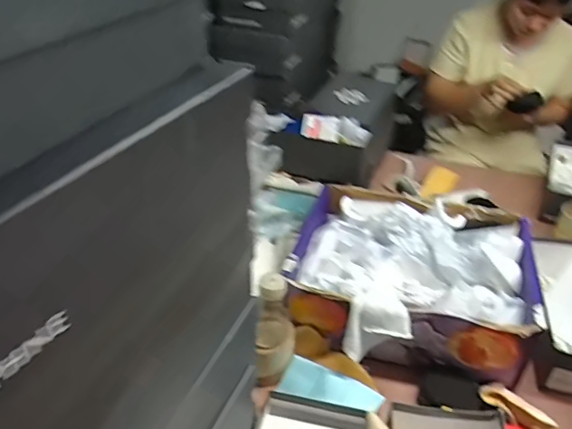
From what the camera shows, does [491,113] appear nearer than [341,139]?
No

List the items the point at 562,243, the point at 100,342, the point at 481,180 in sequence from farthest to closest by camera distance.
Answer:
the point at 481,180, the point at 562,243, the point at 100,342

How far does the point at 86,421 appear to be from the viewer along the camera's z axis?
0.478 m

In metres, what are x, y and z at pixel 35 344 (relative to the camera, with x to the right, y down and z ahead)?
(-0.125, 0.065, 0.266)

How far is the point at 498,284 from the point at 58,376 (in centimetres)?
68.5

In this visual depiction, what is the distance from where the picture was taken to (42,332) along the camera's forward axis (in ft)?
0.888

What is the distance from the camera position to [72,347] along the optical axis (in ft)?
1.564

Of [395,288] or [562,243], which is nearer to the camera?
[395,288]

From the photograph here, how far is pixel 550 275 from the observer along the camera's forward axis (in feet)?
3.253

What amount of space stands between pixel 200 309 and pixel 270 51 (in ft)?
2.614

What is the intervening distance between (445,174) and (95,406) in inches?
41.68

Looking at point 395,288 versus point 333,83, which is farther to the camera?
point 333,83

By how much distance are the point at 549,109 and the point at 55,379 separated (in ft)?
5.074

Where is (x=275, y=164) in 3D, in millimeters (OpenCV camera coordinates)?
(-20, -101, 1031)

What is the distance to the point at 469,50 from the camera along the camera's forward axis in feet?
4.674

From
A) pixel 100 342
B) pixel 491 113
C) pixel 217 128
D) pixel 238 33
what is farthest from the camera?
pixel 491 113

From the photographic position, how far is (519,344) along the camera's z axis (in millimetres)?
748

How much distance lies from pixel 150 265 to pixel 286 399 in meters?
0.353

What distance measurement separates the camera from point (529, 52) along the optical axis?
59.09 inches

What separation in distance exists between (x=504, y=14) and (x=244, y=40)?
2.270ft

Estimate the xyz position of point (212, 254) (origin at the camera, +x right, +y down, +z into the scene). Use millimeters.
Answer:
(-66, 36, 468)

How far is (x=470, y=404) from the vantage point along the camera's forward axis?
76.0 centimetres

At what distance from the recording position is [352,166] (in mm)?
1084
